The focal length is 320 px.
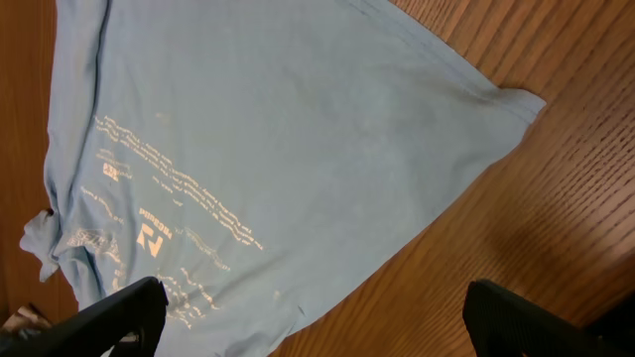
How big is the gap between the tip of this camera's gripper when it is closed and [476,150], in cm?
18.4

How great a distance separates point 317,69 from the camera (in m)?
0.26

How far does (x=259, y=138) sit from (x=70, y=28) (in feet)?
0.85

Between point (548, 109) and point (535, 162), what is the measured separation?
3.5 centimetres

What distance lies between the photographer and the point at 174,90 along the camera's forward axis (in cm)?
32.1

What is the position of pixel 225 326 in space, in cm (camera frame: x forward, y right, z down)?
(41.8, -11.6, 19.5)

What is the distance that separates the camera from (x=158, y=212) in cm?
39.5

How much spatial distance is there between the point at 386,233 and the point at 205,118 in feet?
0.67

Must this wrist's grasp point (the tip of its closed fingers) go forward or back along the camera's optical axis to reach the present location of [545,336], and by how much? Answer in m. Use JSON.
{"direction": "back", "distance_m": 0.031}

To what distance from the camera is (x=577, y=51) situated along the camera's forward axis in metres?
0.19

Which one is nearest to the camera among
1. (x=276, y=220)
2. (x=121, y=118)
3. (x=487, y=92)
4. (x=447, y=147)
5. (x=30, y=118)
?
(x=487, y=92)

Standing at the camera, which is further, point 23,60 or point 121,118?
point 23,60

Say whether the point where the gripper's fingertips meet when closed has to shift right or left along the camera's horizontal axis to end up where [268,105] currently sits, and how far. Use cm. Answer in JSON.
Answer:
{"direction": "left", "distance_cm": 4.1}

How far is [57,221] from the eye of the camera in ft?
1.60

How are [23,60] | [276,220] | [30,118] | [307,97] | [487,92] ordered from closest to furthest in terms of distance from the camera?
[487,92] → [307,97] → [276,220] → [23,60] → [30,118]

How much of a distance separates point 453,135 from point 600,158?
87 mm

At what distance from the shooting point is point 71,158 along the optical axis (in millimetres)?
431

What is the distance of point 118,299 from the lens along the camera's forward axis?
7.5 cm

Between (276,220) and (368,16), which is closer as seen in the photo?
(368,16)

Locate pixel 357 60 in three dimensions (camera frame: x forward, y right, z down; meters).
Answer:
(0.240, 0.032, -0.087)

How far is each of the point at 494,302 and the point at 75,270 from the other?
61.2 cm

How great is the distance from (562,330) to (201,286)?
410 millimetres

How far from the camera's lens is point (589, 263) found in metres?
0.22

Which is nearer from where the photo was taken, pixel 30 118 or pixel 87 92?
pixel 87 92

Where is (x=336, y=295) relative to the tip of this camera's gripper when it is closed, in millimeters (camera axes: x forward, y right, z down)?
(230, 23, 84)

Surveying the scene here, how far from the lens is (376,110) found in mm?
248

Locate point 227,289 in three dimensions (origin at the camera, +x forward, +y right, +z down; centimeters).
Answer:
(39.0, -10.6, 13.6)
